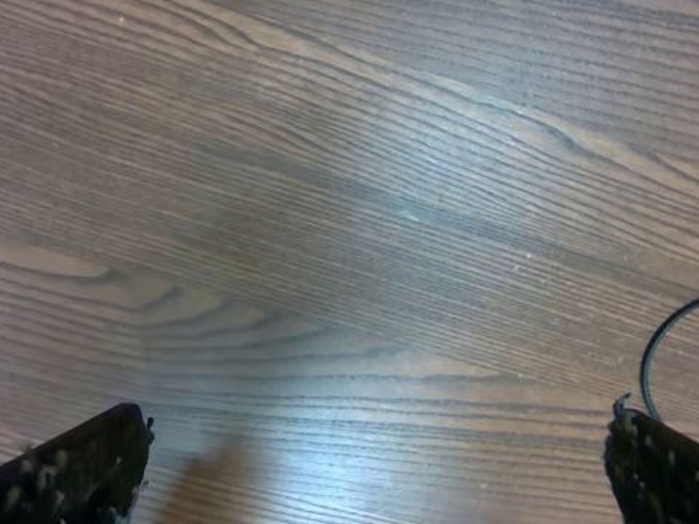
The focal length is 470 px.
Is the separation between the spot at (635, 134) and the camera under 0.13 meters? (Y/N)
N
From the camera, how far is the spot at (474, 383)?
The camera is separated from the spot at (474, 383) by 0.307 meters.
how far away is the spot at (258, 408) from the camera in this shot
The range from the camera to the spot at (258, 408) is 0.309 meters.
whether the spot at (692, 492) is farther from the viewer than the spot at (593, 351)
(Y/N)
N
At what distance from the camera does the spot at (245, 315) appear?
Measured from the camera, the spot at (245, 315) is 0.298 meters away.
